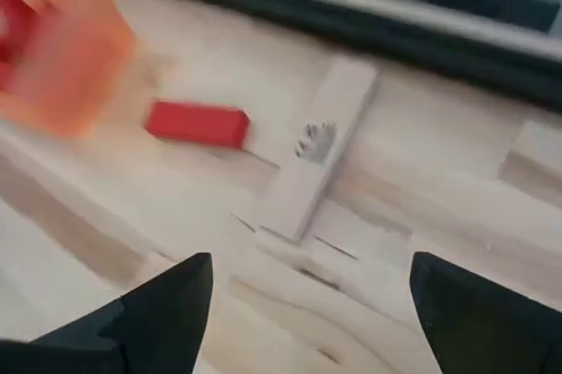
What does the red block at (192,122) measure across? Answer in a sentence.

It measures about 28 mm.

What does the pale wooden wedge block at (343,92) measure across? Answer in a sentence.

It measures about 30 mm.

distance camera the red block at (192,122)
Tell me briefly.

264 mm, roughly.

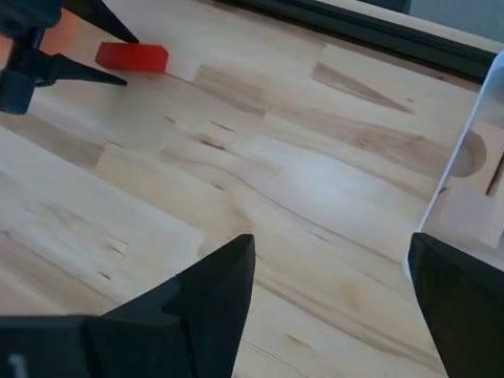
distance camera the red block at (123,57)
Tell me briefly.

364 mm, roughly.

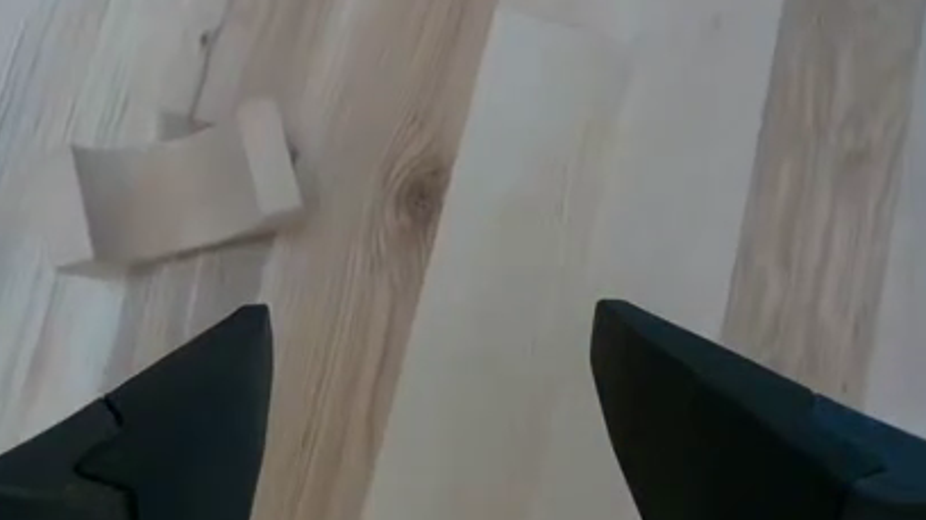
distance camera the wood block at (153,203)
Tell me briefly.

199 mm, roughly.

